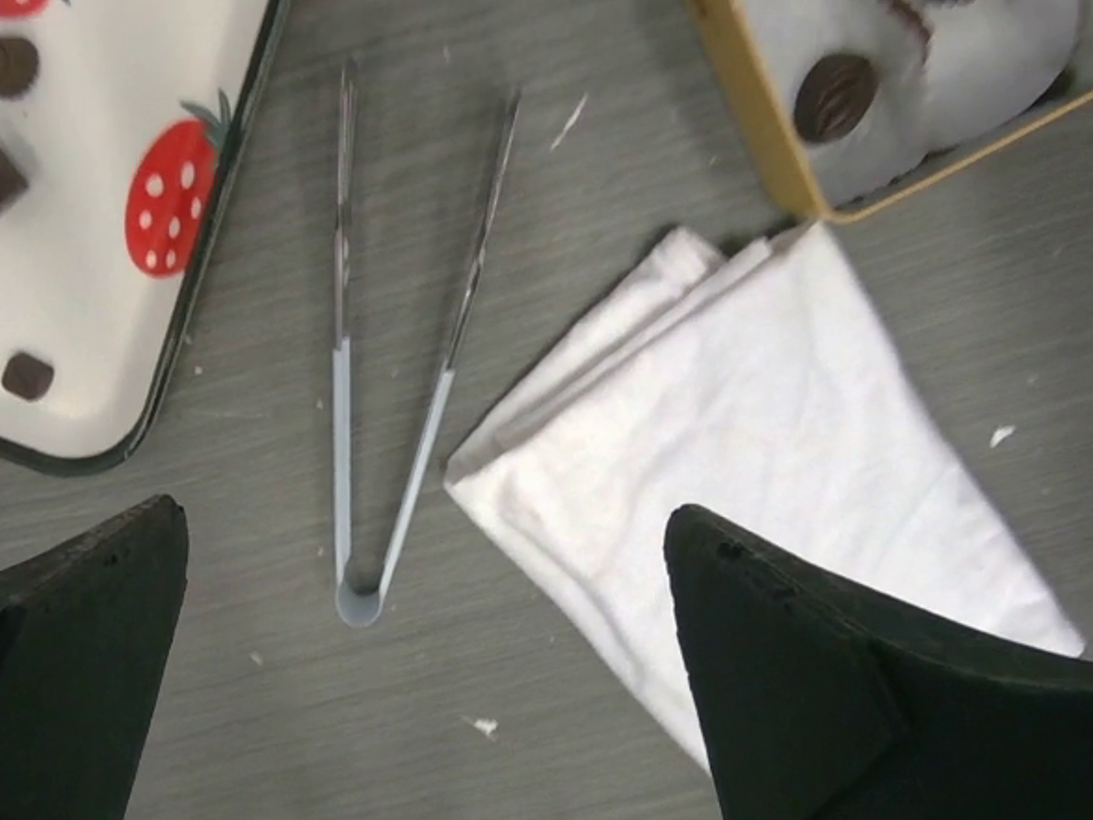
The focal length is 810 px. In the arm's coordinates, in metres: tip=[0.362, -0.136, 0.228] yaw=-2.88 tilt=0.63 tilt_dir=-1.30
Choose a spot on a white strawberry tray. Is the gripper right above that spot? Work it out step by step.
White strawberry tray: pixel (56, 283)
Going straight down, the gripper lands at: (434, 341)
Gap right in the image ≈ -0.163 m
Gap up in the image ≈ 0.026 m
Image right, in the arm's axes = (cos(yaw), sin(yaw)) = (cos(-2.88), sin(-2.88)) = (-0.966, -0.259)
Image up, in the arm's axes = (-sin(yaw), cos(yaw)) = (0.259, -0.966)
Move = gap right * image right + gap up * image up = -0.163 * (-0.966, -0.259) + 0.026 * (0.259, -0.966) = (0.164, 0.017) m
New position = tip + move = (0.362, -0.136) + (0.164, 0.017) = (0.526, -0.119) m
Length of the move = sqrt(0.164^2 + 0.017^2) = 0.165 m
Lined up (within 0.02 m)? 0.165 >= 0.02, so no
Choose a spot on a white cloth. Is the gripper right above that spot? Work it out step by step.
White cloth: pixel (724, 398)
Going straight down, the gripper lands at: (434, 341)
Gap right in the image ≈ 0.121 m
Gap up in the image ≈ -0.021 m
Image right, in the arm's axes = (cos(yaw), sin(yaw)) = (cos(-2.88), sin(-2.88)) = (-0.966, -0.259)
Image up, in the arm's axes = (-sin(yaw), cos(yaw)) = (0.259, -0.966)
Move = gap right * image right + gap up * image up = 0.121 * (-0.966, -0.259) + (-0.021) * (0.259, -0.966) = (-0.122, -0.011) m
New position = tip + move = (0.362, -0.136) + (-0.122, -0.011) = (0.240, -0.147) m
Length of the move = sqrt((-0.122)^2 + (-0.011)^2) = 0.122 m
Lined up (within 0.02 m)? 0.122 >= 0.02, so no
